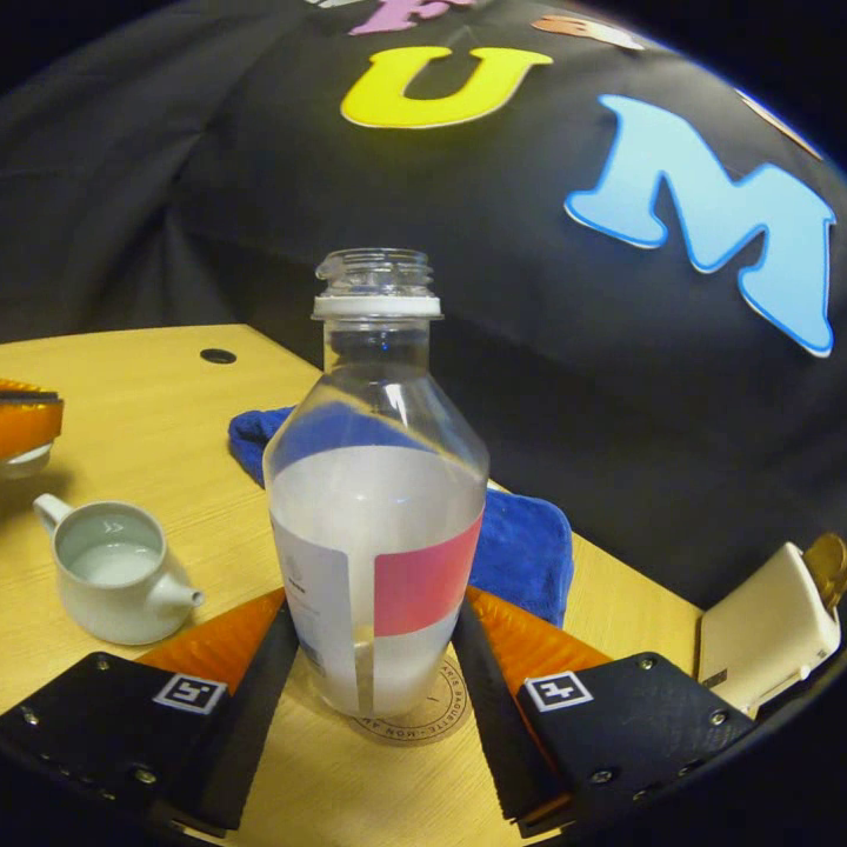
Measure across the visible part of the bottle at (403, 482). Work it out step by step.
True size ≈ 5.0 cm
Edges: (266, 482), (486, 482)
Size in pixels = 486 - 266 = 220 px
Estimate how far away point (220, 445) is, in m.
0.32
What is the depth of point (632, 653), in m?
0.21
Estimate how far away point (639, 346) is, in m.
0.30
